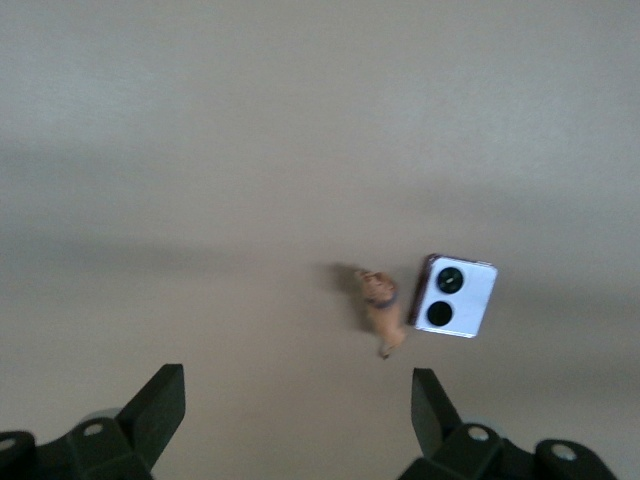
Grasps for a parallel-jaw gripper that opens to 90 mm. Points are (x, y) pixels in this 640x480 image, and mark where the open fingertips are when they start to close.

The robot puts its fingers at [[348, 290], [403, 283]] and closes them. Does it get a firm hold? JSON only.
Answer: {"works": true}

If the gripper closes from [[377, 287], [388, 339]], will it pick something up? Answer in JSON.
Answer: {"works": false, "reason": "too_narrow"}

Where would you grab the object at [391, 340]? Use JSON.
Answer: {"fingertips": [[358, 314], [406, 299]]}

